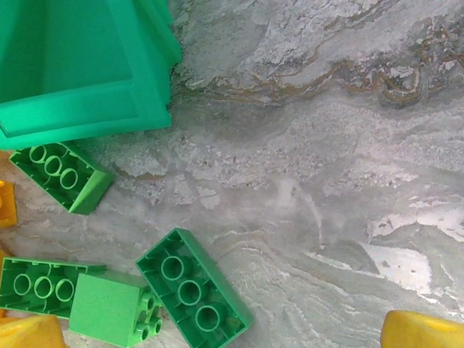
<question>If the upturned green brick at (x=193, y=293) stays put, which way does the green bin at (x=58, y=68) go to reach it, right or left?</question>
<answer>right</answer>
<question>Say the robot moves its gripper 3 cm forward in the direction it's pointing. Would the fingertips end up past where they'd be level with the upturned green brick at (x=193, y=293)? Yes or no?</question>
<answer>No.</answer>
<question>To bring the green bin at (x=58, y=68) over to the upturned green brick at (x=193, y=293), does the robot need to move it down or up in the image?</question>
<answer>down</answer>
